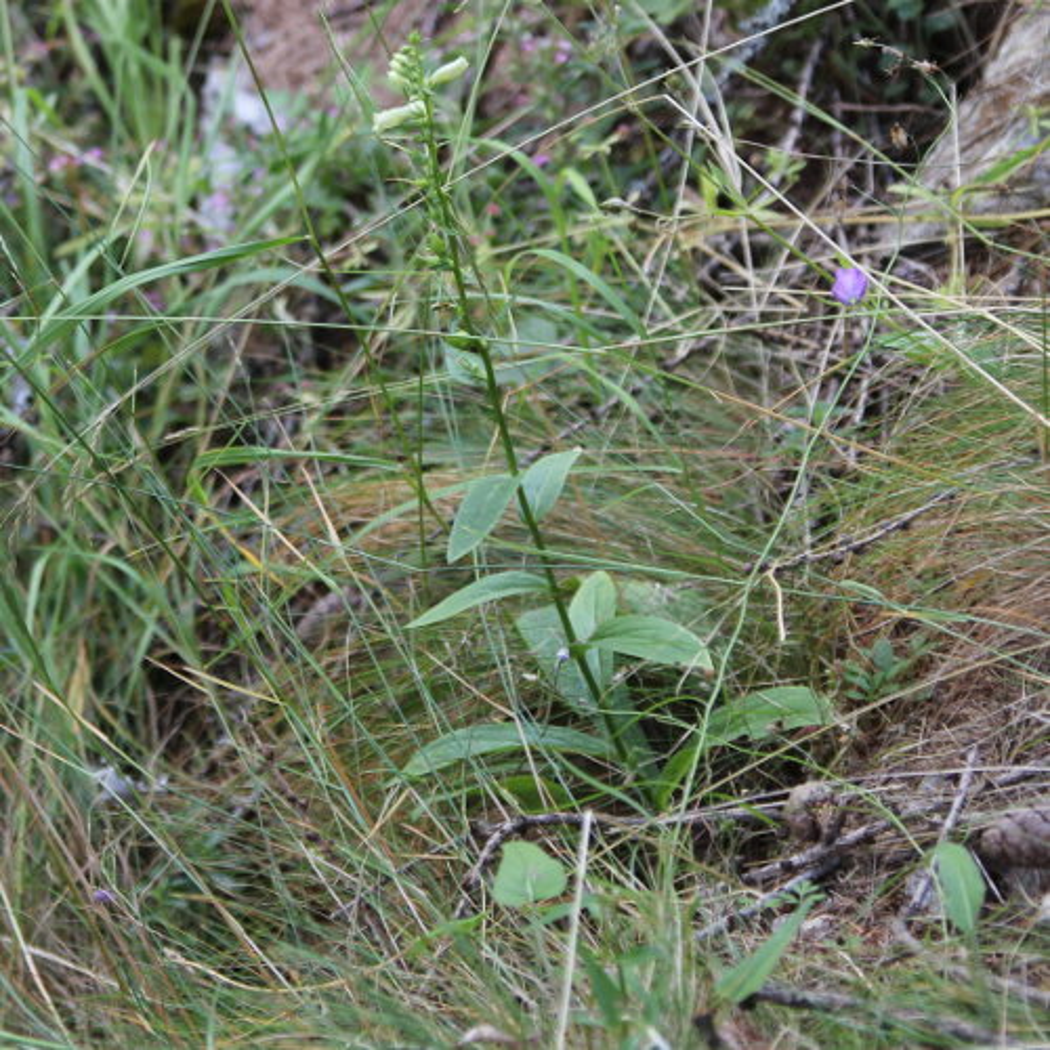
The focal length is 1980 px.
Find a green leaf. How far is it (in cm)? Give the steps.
Location: (137, 282)
Edges: (30, 341), (301, 238)
Apparent span = sqrt((301 - 30)^2 + (341 - 238)^2) = 290 px
Physical span: about 20.8 cm
Distance from the camera = focal length * physical span / apparent span = 1980 * 20.8 / 290 = 142.0 cm
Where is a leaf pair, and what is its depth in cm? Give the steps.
Location: (500, 496)
Edges: (450, 536), (580, 450)
Apparent span = sqrt((580 - 450)^2 + (536 - 450)^2) = 156 px
Physical span: about 10.3 cm
Distance from the camera = focal length * physical span / apparent span = 1980 * 10.3 / 156 = 130.7 cm
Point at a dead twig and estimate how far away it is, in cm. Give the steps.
Location: (855, 540)
Edges: (744, 570), (956, 494)
Apparent span = sqrt((956 - 744)^2 + (570 - 494)^2) = 225 px
Physical span: about 16.3 cm
Distance from the camera = focal length * physical span / apparent span = 1980 * 16.3 / 225 = 143.4 cm
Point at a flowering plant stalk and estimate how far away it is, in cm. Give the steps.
Location: (469, 332)
Edges: (400, 55), (626, 767)
Apparent span = sqrt((626 - 400)^2 + (767 - 55)^2) = 747 px
Physical span: about 48.1 cm
Distance from the camera = focal length * physical span / apparent span = 1980 * 48.1 / 747 = 127.5 cm
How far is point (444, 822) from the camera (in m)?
1.386
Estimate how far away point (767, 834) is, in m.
1.366
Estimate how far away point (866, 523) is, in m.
1.470
